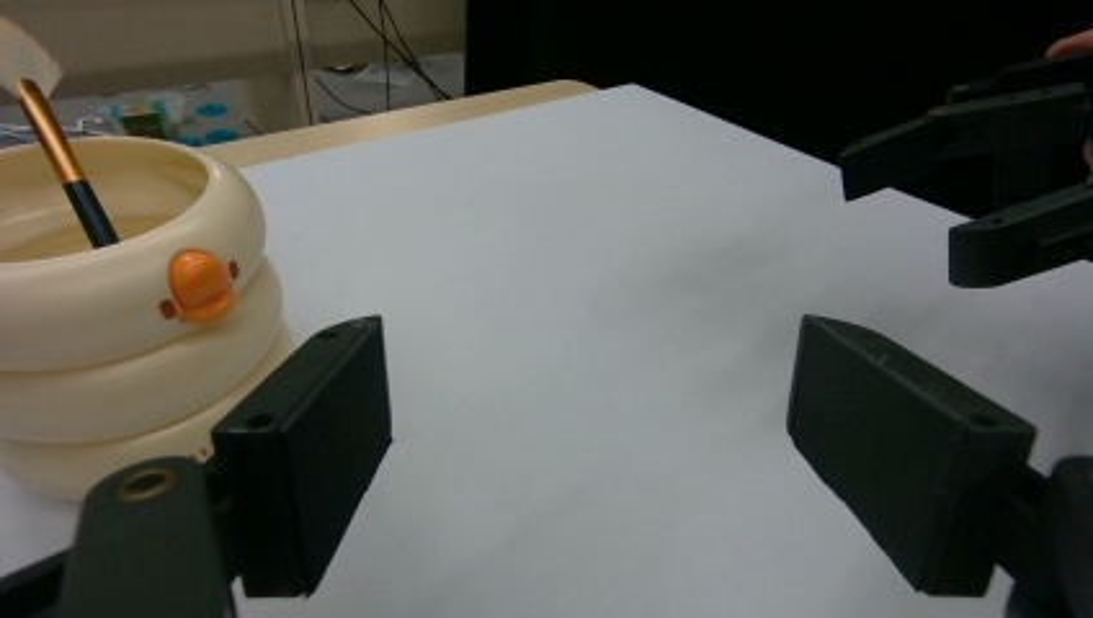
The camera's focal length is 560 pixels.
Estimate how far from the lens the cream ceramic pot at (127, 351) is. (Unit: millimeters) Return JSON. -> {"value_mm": 157}
